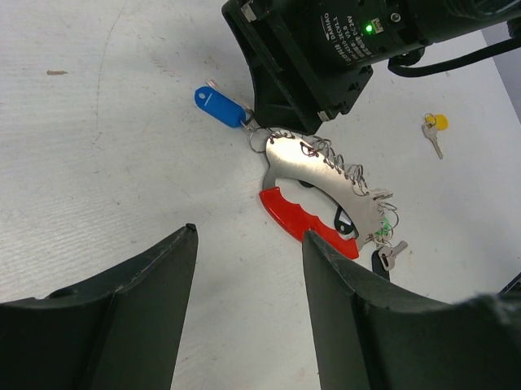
> Is the gripper lined up with the blue tag to within 3.2 cm?
No.
> I want to know the distance between the gripper fingertips and the yellow-capped key. Tell me briefly.
About 41.9 cm from the yellow-capped key.
> Depth to the blue tag, please. Tell me briefly.
Somewhere near 27.4 cm.
